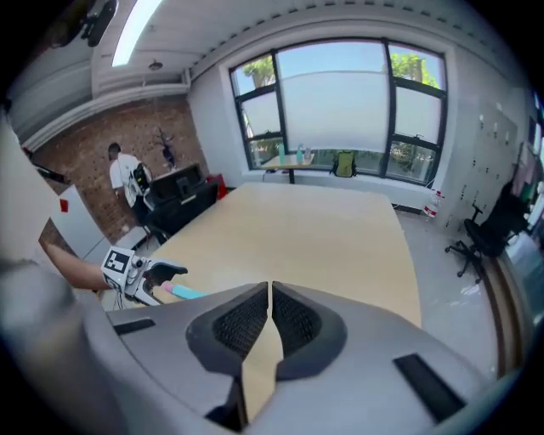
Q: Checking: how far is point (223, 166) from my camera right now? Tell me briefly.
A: Estimated at 2.75 m.
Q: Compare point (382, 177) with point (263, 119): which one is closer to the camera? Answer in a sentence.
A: That would be point (382, 177).
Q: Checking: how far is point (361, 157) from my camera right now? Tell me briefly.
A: Roughly 1.77 m.
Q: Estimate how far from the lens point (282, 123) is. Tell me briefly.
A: Close to 1.92 m.
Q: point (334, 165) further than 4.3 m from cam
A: No.
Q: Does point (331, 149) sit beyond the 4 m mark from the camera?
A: No.
